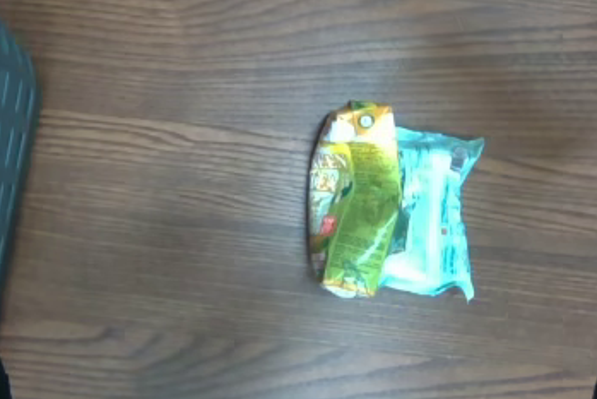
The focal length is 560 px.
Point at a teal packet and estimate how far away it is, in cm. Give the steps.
Location: (428, 264)
Endpoints: (426, 295), (443, 135)
Size in pixels = sqrt((443 - 426)**2 + (295 - 135)**2) = 161 px
True size ~ 12.0 cm
Distance = focal length * true size / size in pixels = 560 * 12.0 / 161 = 41.7 cm
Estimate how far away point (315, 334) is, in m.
0.43
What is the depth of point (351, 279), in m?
0.38
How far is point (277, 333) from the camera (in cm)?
43.1
